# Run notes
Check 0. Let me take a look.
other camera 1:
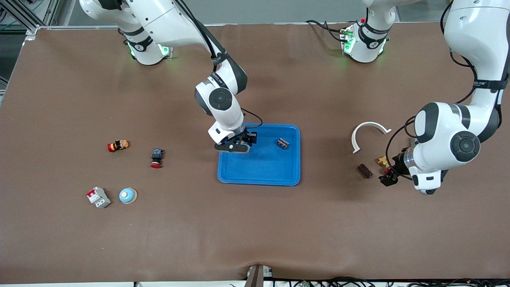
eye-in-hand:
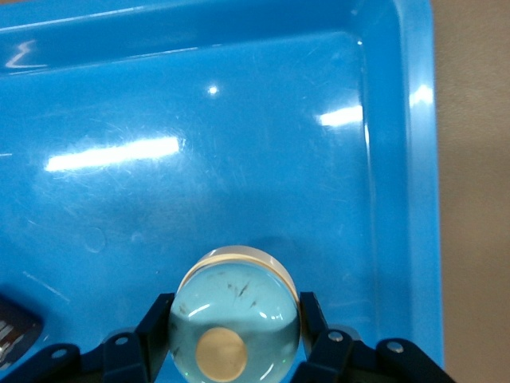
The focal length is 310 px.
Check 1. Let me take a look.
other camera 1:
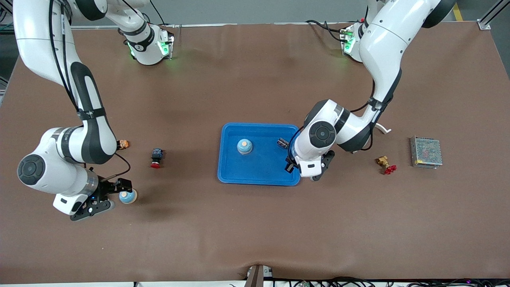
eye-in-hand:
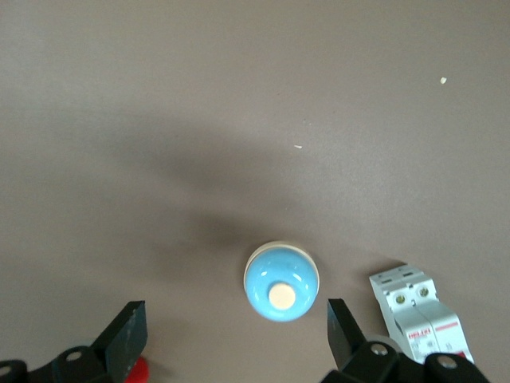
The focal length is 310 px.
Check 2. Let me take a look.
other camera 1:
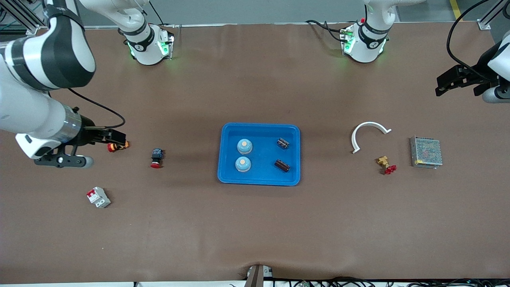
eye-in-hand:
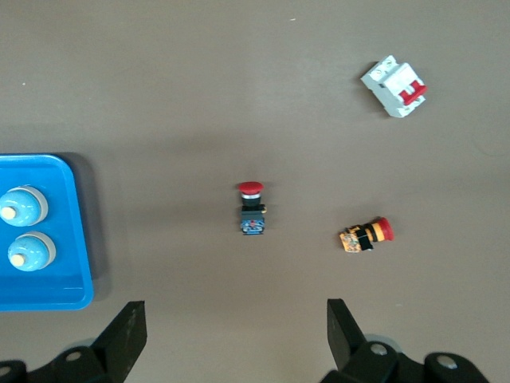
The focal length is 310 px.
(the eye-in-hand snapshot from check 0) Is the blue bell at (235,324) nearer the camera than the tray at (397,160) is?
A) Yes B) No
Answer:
A
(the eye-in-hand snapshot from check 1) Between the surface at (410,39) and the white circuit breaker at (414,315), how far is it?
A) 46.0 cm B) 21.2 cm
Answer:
B
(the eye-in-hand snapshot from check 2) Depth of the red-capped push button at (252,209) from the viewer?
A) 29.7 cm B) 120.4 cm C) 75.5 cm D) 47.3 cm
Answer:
D
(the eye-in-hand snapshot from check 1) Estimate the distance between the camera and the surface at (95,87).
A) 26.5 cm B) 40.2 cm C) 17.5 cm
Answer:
A
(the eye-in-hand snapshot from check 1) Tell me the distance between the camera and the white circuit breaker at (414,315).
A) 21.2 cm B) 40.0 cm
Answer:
A
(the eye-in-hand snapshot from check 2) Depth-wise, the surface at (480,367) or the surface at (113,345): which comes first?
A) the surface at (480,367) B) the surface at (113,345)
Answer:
B
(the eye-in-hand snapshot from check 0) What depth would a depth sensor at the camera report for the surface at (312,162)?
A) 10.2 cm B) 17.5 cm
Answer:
B
